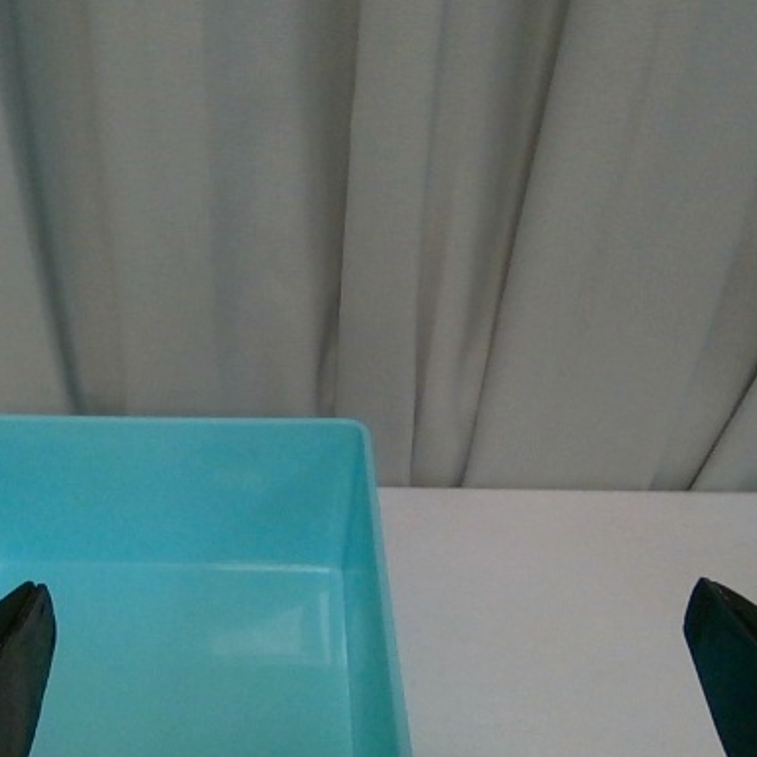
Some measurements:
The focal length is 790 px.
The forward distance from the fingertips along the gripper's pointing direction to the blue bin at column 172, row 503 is 0.290 m.
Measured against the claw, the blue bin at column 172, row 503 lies left.
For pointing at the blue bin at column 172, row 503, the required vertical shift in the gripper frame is down.
